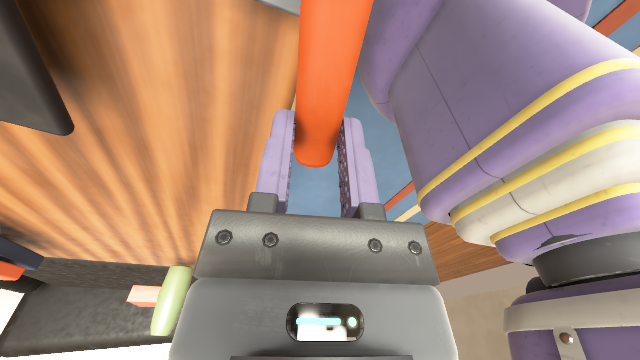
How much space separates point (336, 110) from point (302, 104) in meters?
0.016

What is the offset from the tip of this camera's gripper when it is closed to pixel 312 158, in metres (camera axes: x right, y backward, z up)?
(-0.003, -0.004, -0.018)

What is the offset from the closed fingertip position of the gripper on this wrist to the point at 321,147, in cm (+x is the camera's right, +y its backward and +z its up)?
(0.2, 0.3, -1.3)

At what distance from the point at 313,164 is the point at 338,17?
76 millimetres

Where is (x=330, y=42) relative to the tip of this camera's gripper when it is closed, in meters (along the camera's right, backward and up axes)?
(0.005, 0.046, 0.018)

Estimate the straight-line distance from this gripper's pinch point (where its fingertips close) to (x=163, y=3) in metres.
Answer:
0.165

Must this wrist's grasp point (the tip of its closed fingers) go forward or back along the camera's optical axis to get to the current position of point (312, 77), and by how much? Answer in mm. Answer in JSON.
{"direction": "back", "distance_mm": 35}

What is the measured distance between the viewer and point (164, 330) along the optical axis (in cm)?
61.3

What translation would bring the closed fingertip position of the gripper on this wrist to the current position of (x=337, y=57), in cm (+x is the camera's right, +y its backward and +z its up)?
(0.8, 4.2, 1.5)

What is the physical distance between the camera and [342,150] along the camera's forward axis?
0.112 meters

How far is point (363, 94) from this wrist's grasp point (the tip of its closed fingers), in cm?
69.2

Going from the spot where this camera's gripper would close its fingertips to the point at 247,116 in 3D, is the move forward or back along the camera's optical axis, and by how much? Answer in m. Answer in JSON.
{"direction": "forward", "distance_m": 0.134}

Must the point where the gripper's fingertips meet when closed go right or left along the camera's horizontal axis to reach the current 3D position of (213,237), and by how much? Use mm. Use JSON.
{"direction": "left", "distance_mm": 28}

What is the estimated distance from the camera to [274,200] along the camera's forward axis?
0.269ft

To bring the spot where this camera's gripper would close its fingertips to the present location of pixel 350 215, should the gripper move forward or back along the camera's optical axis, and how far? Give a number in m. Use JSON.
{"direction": "back", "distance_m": 0.031}

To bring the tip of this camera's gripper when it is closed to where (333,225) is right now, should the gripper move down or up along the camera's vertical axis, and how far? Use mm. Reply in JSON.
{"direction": "down", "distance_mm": 45}

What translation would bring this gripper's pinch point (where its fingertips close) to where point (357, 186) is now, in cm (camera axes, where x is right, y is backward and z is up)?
(1.7, 3.2, -3.3)

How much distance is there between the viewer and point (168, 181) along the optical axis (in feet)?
1.202

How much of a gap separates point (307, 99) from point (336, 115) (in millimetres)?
16

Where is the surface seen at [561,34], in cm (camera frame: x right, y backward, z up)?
(23.8, -22.4, 14.3)
